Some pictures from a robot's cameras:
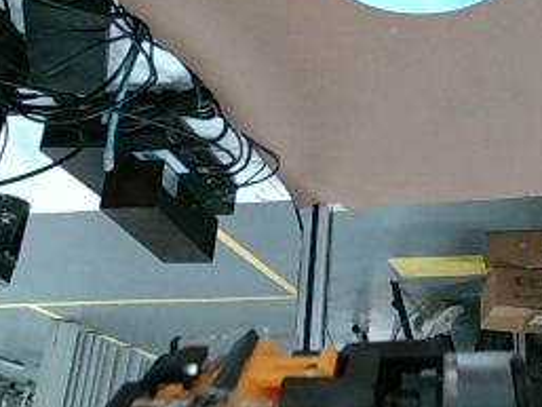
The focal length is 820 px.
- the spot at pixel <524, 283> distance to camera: 3328 mm.
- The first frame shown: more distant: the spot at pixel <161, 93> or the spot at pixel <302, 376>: The spot at pixel <161, 93>.
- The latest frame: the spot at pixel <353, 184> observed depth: 1220 mm.
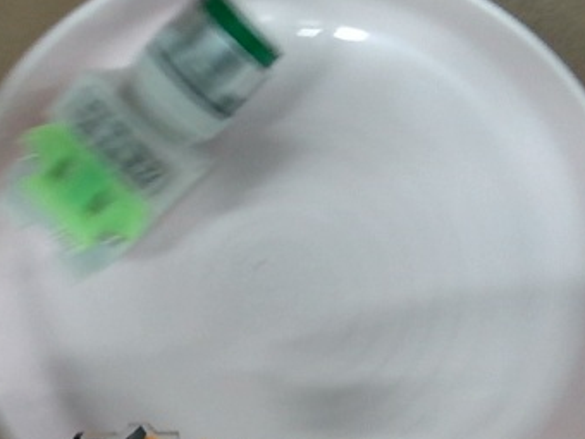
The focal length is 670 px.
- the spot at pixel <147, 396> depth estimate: 203 mm.
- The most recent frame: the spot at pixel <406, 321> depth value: 191 mm.
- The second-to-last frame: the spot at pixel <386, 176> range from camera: 1184 mm.
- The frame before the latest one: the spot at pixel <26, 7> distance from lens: 864 mm.
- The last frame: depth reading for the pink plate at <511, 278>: 185 mm.
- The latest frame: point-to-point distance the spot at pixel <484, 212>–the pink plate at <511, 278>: 20 mm.
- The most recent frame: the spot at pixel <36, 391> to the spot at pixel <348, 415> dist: 96 mm.
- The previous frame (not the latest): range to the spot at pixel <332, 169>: 1177 mm.
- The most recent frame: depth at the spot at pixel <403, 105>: 176 mm.
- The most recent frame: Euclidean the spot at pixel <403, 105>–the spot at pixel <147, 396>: 116 mm.
